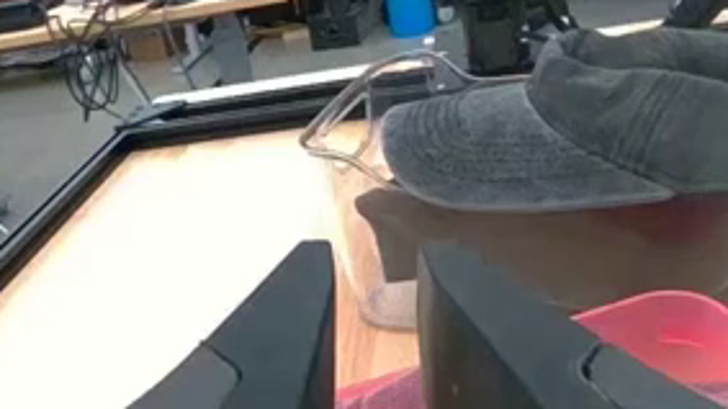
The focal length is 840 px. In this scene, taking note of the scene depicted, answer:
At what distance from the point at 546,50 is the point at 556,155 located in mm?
73

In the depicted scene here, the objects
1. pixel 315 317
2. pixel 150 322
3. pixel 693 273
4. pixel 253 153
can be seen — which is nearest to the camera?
pixel 315 317

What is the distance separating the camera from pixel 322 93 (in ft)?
2.71

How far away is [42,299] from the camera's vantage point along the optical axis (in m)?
0.56

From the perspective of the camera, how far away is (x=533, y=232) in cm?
39.8

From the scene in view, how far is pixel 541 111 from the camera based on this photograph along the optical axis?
40.1cm

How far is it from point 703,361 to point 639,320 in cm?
2.5

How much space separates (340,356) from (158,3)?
1.84 meters

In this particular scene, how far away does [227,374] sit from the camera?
0.07m

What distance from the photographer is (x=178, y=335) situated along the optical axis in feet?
1.59

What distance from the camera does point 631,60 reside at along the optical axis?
1.431ft

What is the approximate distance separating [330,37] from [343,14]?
0.07 metres

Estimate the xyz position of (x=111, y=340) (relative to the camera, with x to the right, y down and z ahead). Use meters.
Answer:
(-0.150, 0.081, 0.492)

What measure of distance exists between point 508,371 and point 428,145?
0.34m

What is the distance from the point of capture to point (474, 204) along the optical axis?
1.258ft

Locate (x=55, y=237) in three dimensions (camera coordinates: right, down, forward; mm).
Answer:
(-245, 27, 646)

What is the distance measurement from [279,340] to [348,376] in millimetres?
358

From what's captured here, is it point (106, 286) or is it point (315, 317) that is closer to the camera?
point (315, 317)

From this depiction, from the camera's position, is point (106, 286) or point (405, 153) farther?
point (106, 286)

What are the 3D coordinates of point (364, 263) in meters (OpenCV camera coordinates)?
(-0.001, 0.032, 0.458)

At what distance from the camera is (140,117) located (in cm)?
86.0

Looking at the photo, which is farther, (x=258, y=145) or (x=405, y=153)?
(x=258, y=145)

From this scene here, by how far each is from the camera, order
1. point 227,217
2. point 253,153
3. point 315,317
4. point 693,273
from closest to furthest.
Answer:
point 315,317, point 693,273, point 227,217, point 253,153
